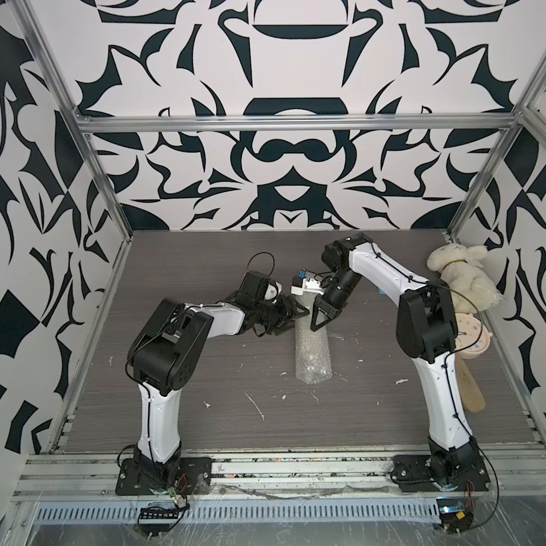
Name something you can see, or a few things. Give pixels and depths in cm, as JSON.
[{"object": "aluminium frame", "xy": [58, 498], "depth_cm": 72.6}]
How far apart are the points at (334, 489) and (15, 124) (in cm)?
104.3
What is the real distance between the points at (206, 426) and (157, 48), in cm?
91.2
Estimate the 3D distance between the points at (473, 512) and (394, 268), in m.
0.542
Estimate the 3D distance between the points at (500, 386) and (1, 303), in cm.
117.7
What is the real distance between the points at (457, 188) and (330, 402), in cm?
81.1
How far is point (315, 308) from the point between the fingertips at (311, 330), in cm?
6.8
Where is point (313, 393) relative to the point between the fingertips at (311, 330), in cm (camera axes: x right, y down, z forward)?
0.2, 15.6, -1.8
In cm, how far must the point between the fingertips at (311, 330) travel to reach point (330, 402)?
18.2
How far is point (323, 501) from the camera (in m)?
0.727
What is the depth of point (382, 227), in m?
1.264
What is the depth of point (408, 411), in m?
0.850
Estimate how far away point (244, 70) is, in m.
0.857
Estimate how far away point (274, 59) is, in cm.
83.5
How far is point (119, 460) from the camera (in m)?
0.751
